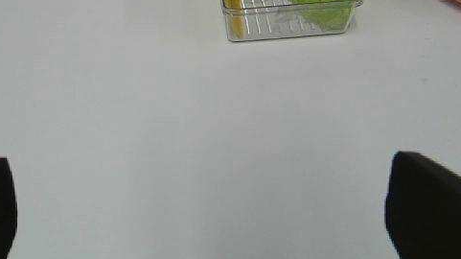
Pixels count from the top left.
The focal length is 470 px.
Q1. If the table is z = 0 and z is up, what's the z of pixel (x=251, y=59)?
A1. about 0.0 cm

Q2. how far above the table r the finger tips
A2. about 24.1 cm

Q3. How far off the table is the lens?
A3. about 35.4 cm

